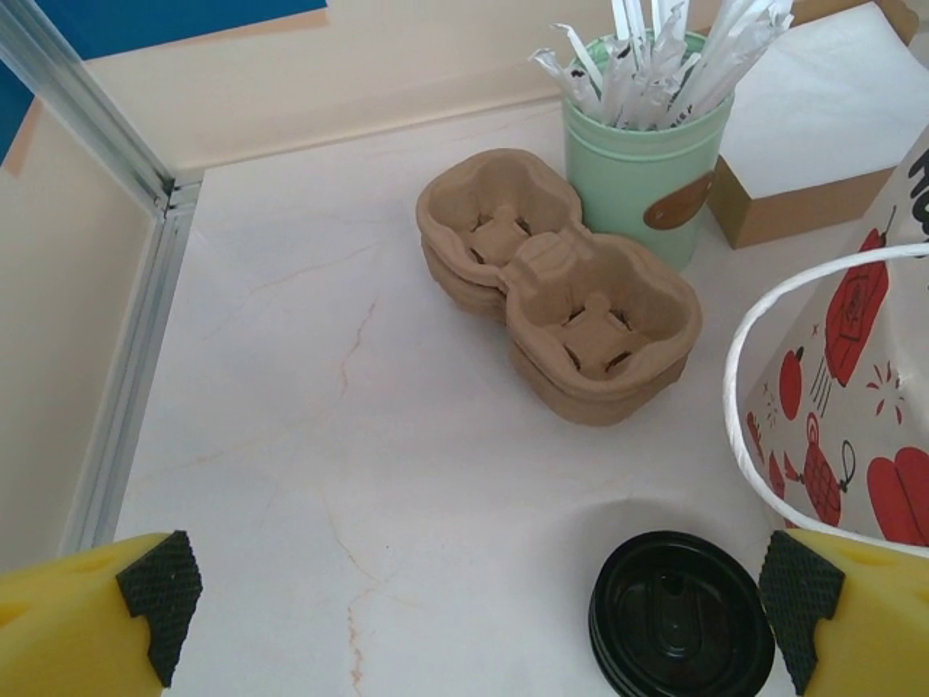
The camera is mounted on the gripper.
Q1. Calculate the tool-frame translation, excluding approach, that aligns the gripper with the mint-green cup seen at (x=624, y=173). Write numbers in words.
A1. Four inches to the right, one inch up.

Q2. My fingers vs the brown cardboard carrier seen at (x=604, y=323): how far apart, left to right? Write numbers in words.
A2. Four inches to the right.

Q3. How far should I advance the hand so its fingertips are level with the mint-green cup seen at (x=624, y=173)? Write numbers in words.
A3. Twelve inches.

